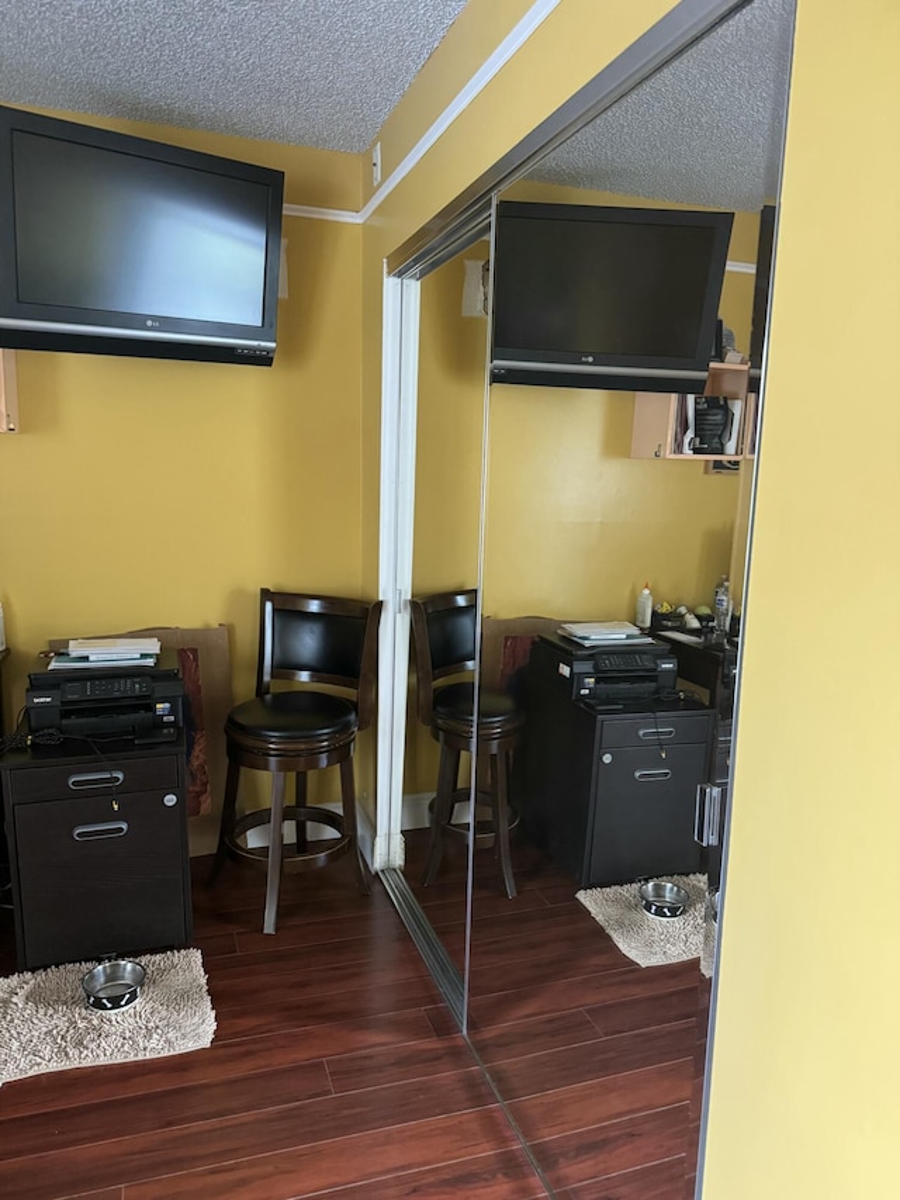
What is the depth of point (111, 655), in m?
2.61
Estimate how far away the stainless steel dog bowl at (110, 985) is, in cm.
230.7
